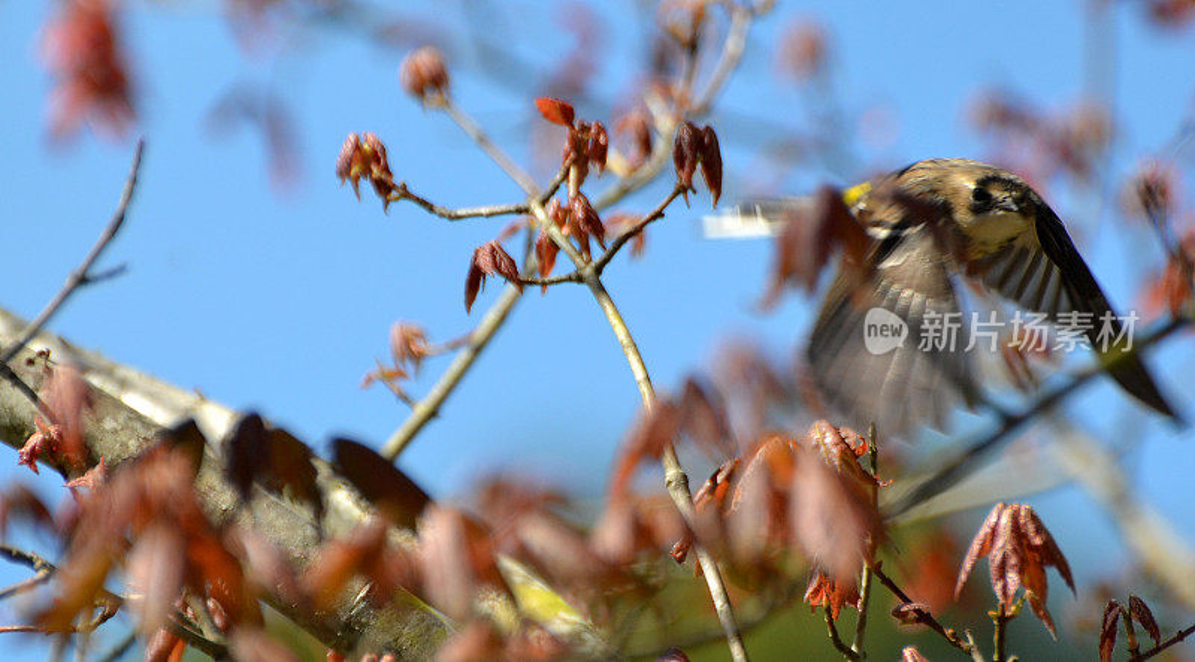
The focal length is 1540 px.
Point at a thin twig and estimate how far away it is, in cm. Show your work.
Pixel: (1022, 419)
Opposite edges: (885, 514), (1183, 317)
Apparent span = √((1183 − 885)² + (514 − 317)²) = 357 px
Physical span ≈ 9.2 cm
Distance from the camera = focal length × physical span ÷ apparent span = 1540 × 9.2 ÷ 357 = 39.7 cm
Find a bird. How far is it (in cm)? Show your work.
Pixel: (926, 280)
Opposite edges: (707, 226), (1097, 284)
Apparent span = √((1097 − 707)² + (284 − 226)²) = 394 px
Physical span ≈ 12.7 cm
Distance from the camera = focal length × physical span ÷ apparent span = 1540 × 12.7 ÷ 394 = 49.6 cm
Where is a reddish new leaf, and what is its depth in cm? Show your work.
Pixel: (1017, 558)
Opposite edges: (992, 508), (1053, 632)
Apparent span = √((1053 − 992)² + (632 − 508)²) = 138 px
Physical span ≈ 3.6 cm
Distance from the camera = focal length × physical span ÷ apparent span = 1540 × 3.6 ÷ 138 = 40.2 cm
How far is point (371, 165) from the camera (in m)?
0.429
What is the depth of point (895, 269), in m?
0.493
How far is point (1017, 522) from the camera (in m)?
0.398
